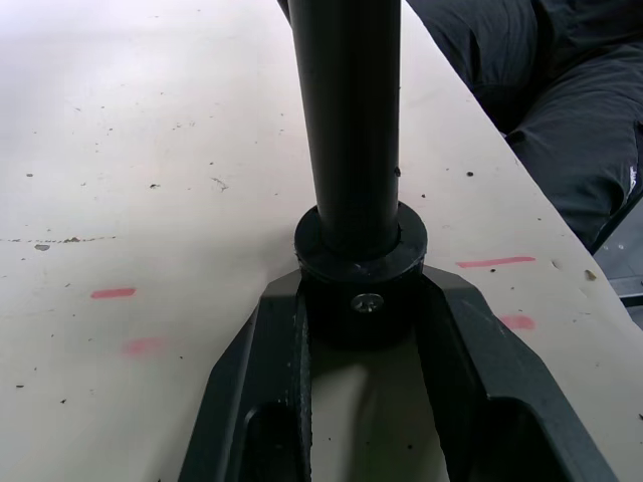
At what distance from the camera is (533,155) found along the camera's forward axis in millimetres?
461

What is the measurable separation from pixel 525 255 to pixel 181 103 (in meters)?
0.147

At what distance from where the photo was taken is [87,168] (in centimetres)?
14.3

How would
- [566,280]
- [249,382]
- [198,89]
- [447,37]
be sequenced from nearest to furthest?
1. [249,382]
2. [566,280]
3. [198,89]
4. [447,37]

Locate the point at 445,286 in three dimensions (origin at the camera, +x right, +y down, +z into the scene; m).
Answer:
(0.025, 0.009, 0.077)

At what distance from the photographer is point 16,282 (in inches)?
4.30

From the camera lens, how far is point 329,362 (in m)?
0.092

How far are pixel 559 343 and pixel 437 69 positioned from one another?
5.87 inches

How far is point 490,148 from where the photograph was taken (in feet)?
0.493

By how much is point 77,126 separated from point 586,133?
0.517 metres

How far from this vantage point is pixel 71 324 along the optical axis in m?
0.100

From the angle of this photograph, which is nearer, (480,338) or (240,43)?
(480,338)

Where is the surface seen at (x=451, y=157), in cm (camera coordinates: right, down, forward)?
(4.9, -3.1, 14.5)

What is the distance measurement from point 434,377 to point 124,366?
0.230 ft

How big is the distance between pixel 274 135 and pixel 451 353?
114mm

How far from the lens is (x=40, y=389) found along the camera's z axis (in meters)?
0.089

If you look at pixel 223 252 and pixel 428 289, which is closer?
pixel 428 289

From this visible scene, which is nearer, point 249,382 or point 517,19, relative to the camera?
point 249,382

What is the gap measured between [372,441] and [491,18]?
2.246ft

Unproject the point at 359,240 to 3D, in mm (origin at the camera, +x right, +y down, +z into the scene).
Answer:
(8, 0, 78)

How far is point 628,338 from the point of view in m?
0.095

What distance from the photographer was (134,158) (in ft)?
0.481

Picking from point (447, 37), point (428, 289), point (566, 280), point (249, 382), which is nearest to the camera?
point (249, 382)
